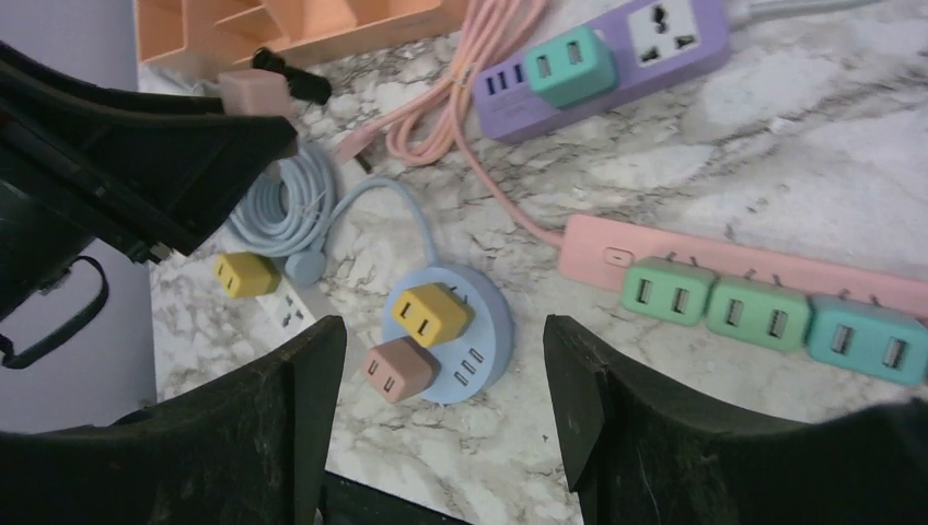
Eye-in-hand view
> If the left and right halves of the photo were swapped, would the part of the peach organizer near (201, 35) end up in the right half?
yes
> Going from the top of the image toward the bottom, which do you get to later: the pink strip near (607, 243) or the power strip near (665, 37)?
the pink strip
